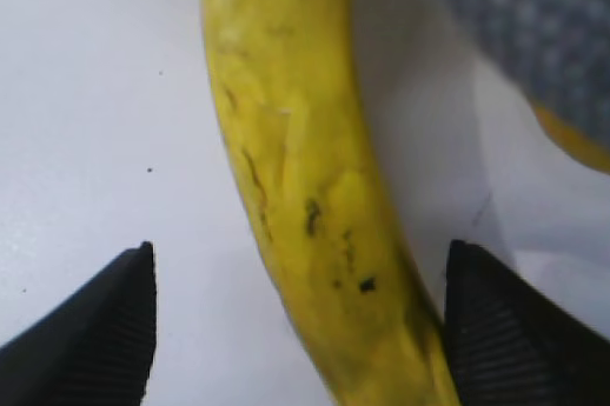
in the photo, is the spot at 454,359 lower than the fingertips yes
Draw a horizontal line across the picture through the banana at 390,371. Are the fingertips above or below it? above
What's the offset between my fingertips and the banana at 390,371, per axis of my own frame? 17 mm to the right, 9 mm down and 16 mm back
